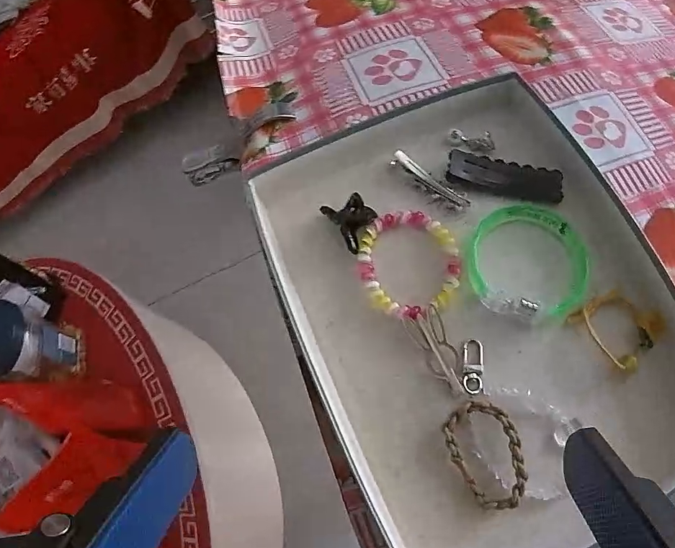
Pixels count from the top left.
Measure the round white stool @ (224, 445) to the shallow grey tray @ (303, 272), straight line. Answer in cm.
Best guess: 35.4 cm.
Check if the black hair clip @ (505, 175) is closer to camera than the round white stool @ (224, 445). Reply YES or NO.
YES
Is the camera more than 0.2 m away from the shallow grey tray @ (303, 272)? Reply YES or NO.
YES
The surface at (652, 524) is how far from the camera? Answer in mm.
Somewhere near 57 mm.
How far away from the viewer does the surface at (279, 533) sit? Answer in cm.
That's 63.2 cm.
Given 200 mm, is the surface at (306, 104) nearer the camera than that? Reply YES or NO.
NO
